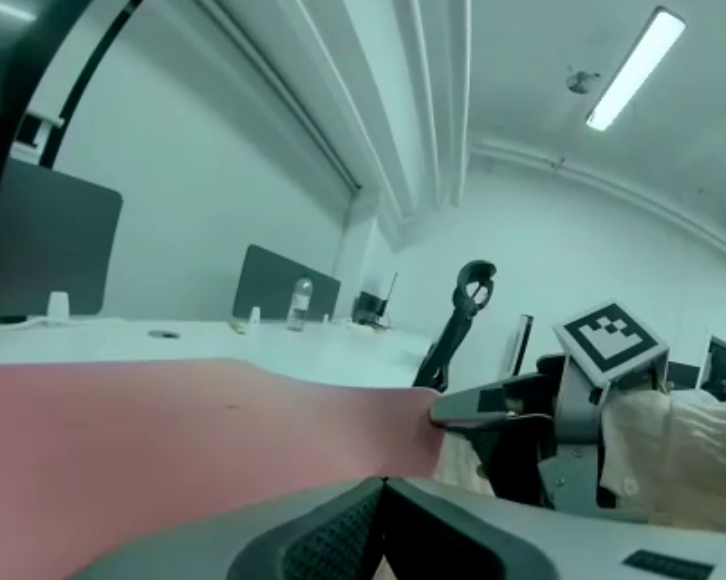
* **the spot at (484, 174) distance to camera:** 113.9 in
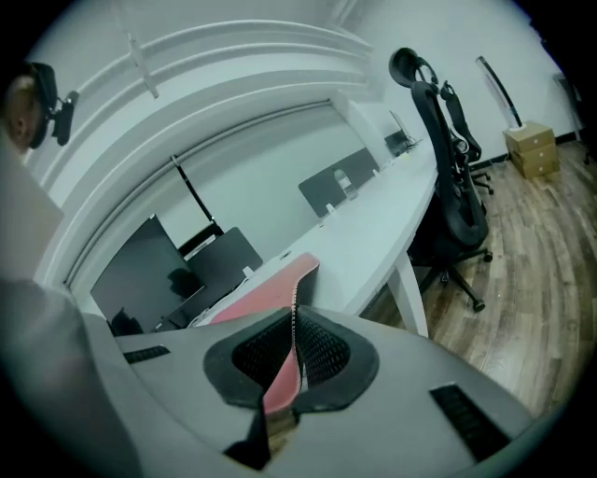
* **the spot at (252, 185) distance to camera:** 39.0 in
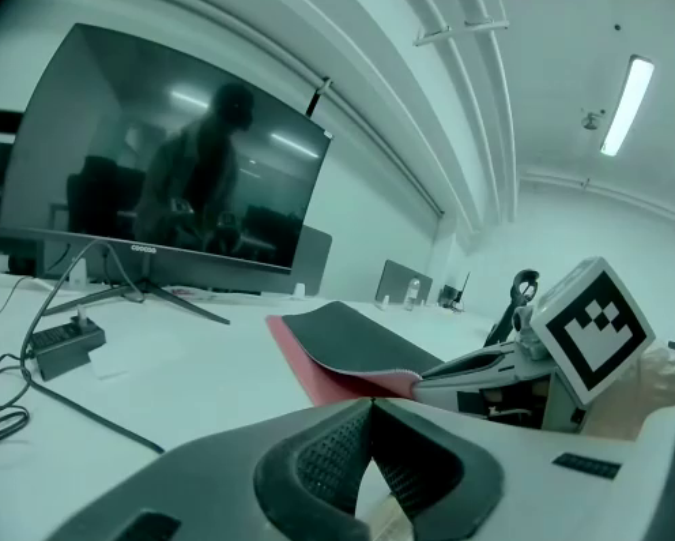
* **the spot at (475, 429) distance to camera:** 2.1 in
